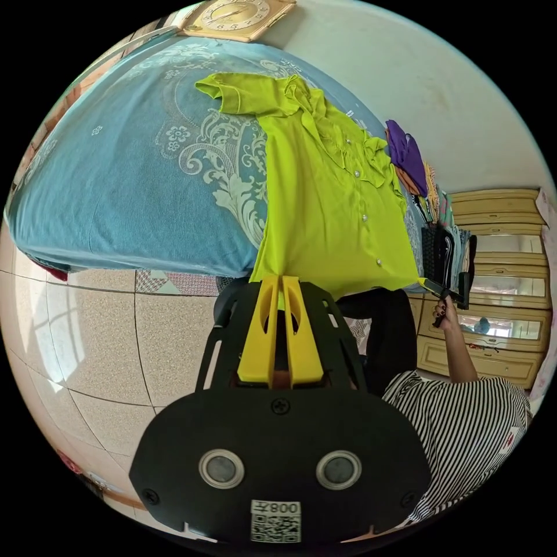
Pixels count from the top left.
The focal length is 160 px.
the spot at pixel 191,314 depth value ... 30.5 in
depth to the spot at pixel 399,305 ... 23.1 in
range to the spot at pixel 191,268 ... 11.5 in
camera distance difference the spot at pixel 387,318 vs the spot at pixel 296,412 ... 21.0 in
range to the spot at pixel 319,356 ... 2.7 in
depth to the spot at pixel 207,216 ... 9.3 in
